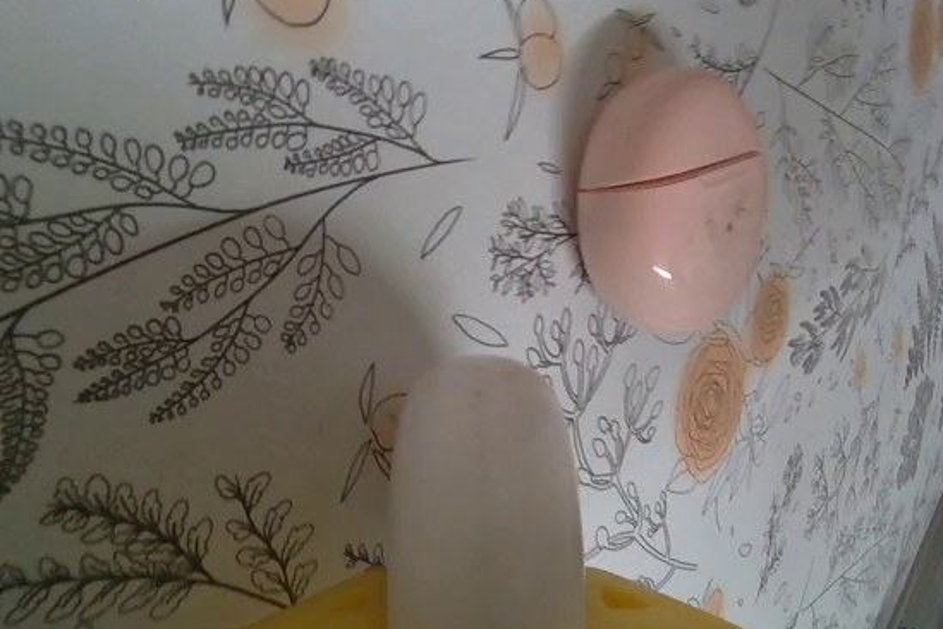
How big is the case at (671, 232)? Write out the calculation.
Actual size ≈ 4.9 cm
Edge pixels: (671, 69), (671, 337)
Size in pixels = 337 - 69 = 268 px
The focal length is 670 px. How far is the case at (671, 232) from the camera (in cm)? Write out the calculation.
Distance = focal length · actual size / size in pixels = 670 · 4.9 / 268 = 12.3 cm
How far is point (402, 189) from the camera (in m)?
0.097
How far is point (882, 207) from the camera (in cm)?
26.9
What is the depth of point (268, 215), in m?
0.083
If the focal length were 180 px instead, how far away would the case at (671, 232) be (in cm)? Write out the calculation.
Distance = focal length · actual size / size in pixels = 180 · 4.9 / 268 = 3.3 cm
